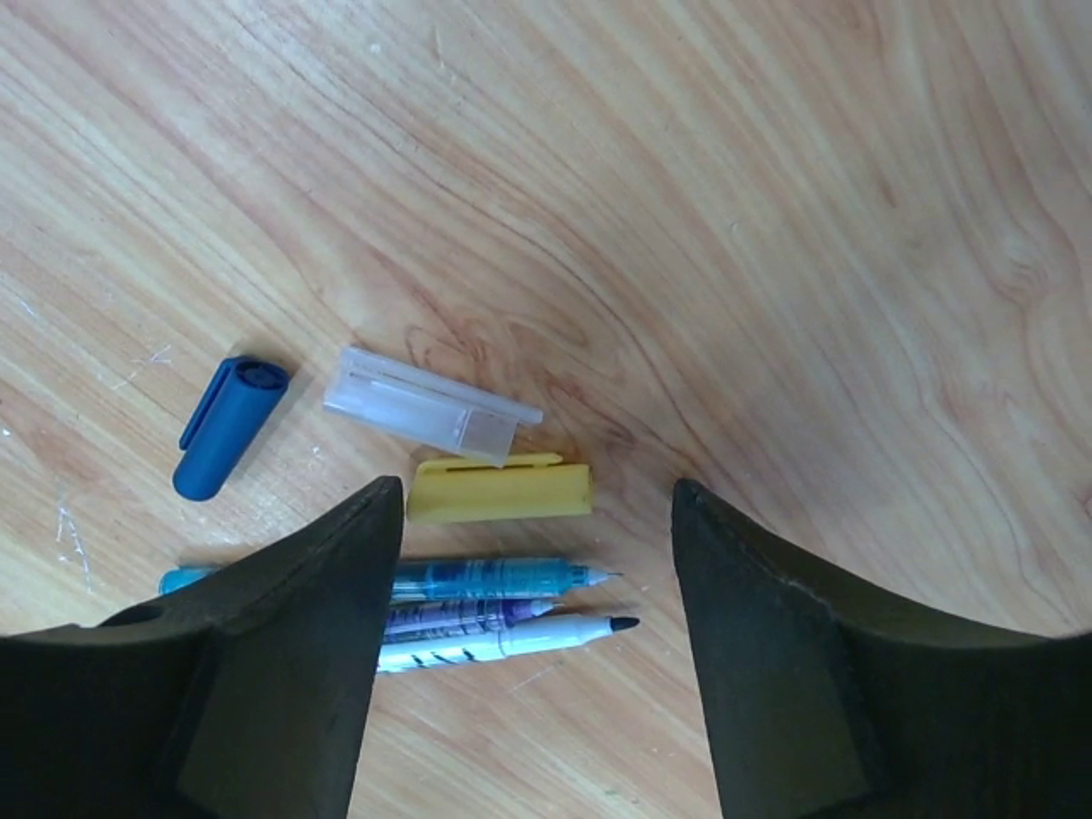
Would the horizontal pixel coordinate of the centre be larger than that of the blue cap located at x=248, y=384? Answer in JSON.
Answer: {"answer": "yes"}
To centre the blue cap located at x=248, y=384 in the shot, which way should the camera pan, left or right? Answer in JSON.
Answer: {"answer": "left"}
